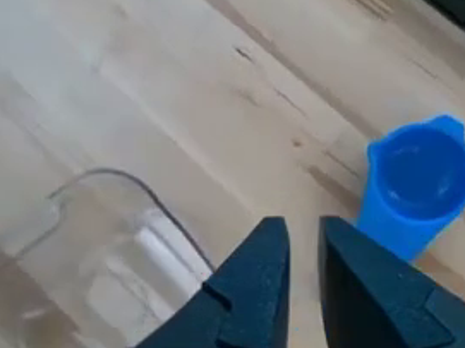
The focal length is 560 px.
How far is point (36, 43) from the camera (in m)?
0.406
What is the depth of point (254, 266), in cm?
8.1
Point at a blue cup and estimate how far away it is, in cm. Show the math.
Location: (421, 182)
Opposite edges: (374, 141), (454, 217)
Apparent size = sqrt((454 - 374)^2 + (217 - 141)^2) = 110 px
Actual size: about 6.4 cm
Depth = focal length * actual size / apparent size = 560 * 6.4 / 110 = 32.6 cm
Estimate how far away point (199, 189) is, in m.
0.376
